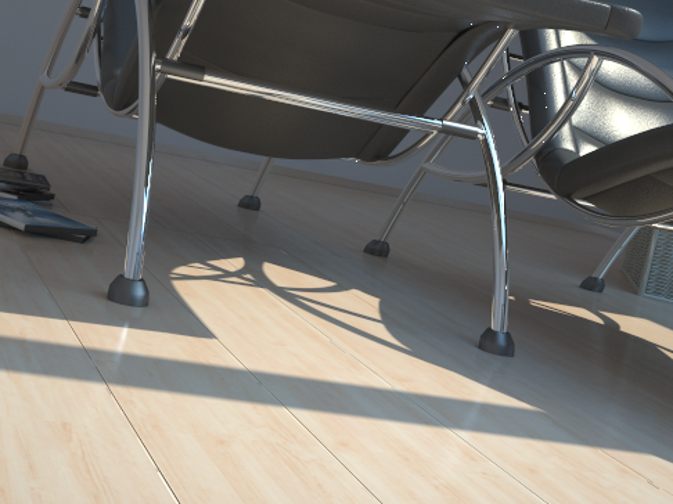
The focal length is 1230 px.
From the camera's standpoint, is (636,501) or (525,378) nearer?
(636,501)

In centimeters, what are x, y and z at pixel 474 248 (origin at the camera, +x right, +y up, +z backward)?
(49, 1, -436)

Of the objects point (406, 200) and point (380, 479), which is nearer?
point (380, 479)

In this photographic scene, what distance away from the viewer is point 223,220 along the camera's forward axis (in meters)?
3.60

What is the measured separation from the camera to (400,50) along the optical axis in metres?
2.62

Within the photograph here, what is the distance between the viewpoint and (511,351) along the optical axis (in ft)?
8.12

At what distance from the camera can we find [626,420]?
213 centimetres

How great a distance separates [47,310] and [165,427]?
1.80ft

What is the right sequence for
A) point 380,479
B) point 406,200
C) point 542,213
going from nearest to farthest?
point 380,479 < point 406,200 < point 542,213

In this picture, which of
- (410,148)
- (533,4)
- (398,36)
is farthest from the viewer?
(410,148)

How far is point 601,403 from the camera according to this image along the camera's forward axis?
2221 mm

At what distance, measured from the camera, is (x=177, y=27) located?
2551 mm

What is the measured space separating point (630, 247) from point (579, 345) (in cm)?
191

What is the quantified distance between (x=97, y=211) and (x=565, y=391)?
4.84ft

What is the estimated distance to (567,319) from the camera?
316 cm

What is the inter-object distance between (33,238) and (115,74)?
1.57ft

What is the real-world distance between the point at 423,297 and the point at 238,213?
1025mm

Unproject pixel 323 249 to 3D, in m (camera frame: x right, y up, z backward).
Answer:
(-0.04, 0.01, -3.45)

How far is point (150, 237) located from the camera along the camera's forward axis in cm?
299

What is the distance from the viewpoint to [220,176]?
16.3 ft

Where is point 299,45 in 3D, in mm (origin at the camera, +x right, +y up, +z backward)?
(-77, 436, -2564)

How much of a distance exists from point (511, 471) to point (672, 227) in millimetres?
1087

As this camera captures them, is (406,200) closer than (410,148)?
No
